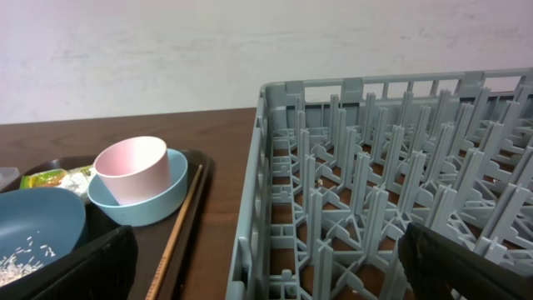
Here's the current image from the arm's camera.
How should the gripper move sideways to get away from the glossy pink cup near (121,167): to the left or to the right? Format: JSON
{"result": "right"}
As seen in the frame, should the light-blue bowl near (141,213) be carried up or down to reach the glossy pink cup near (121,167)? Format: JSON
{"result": "up"}
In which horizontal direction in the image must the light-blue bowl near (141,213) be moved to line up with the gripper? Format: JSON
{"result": "right"}
